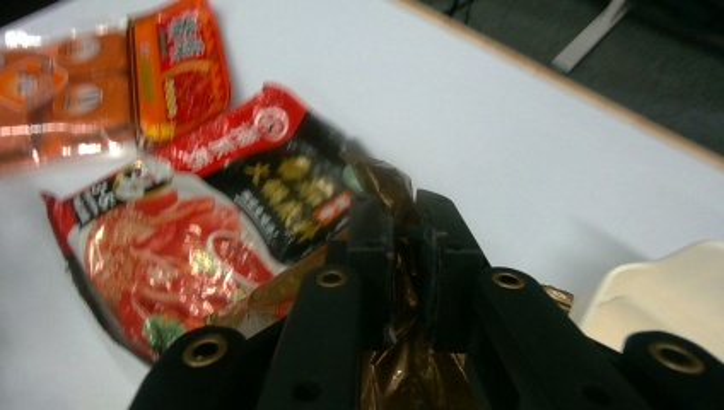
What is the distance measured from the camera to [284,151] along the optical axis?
299 mm

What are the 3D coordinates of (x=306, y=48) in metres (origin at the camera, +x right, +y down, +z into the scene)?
(-0.057, -0.161, 0.383)

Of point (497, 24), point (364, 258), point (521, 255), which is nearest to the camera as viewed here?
point (364, 258)

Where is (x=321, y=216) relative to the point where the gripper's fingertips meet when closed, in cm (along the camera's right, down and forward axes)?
(-3.7, 0.2, 15.3)

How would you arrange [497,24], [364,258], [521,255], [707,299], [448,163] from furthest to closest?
[497,24] > [448,163] > [521,255] > [707,299] > [364,258]

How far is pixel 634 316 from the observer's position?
8.89 inches

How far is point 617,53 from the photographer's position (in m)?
1.356

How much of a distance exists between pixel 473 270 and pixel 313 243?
7.31 inches

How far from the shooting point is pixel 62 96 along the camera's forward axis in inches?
12.47

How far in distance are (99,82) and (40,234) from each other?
0.460 feet

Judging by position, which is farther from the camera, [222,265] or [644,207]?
[644,207]

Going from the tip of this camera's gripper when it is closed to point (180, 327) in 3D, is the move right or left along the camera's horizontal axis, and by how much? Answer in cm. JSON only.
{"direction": "left", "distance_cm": 11.4}

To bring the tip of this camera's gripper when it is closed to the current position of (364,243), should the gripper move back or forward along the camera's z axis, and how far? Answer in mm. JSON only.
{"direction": "back", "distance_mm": 34}

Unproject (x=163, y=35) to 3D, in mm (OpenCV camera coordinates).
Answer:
(-202, -172, 375)

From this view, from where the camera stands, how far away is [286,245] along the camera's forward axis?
0.823 feet

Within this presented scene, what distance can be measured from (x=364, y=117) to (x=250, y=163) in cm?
11.5

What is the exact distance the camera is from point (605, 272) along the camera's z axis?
270 mm

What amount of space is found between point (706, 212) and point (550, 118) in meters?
0.141

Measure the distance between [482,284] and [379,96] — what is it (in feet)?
0.999

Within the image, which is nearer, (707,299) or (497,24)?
(707,299)

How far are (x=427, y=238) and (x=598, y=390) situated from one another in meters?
0.044

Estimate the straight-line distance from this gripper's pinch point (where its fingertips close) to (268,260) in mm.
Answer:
149

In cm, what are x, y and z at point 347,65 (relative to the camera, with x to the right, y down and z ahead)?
(-1.4, -13.9, 37.2)

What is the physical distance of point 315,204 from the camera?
0.275 metres

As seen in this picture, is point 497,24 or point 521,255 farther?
point 497,24

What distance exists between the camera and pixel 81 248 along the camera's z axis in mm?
233

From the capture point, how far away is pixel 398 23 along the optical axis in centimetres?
40.8
